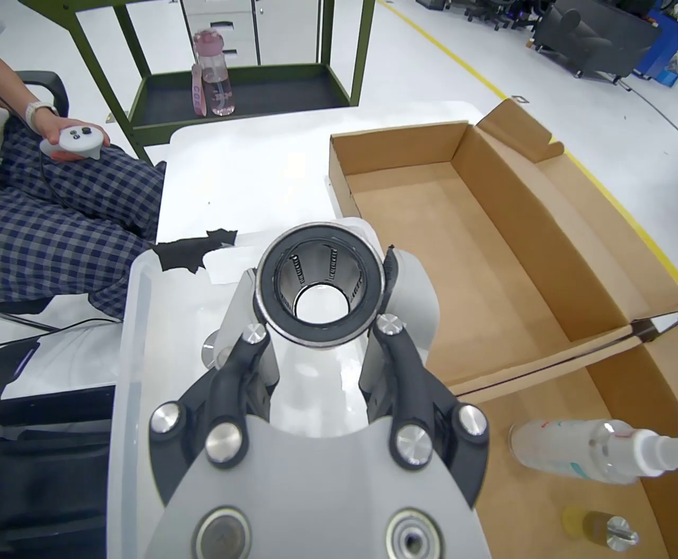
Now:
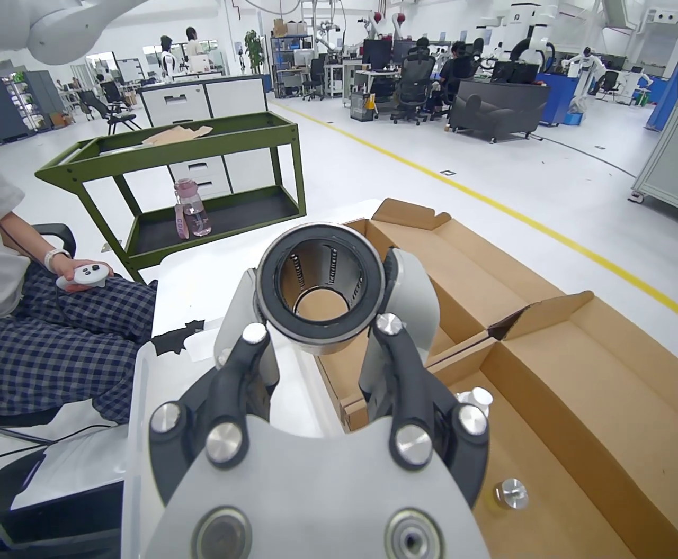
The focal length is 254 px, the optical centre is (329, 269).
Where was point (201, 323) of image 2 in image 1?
[231, 234]
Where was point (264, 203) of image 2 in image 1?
[303, 84]
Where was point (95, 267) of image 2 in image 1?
[86, 130]
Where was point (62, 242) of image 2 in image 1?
[52, 97]
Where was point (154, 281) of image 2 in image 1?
[162, 163]
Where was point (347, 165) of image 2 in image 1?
[400, 63]
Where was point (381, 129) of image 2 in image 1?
[451, 24]
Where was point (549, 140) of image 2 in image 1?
[637, 93]
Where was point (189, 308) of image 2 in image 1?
[207, 206]
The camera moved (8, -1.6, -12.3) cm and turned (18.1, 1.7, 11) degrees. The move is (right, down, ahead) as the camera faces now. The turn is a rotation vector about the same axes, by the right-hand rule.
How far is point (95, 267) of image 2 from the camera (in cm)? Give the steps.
In image 1: (86, 130)
Lens distortion: too large to triangulate
Depth by eye: about 57.0 cm
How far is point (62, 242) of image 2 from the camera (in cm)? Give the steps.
In image 1: (52, 97)
Lens distortion: too large to triangulate
Depth by eye: about 70.7 cm
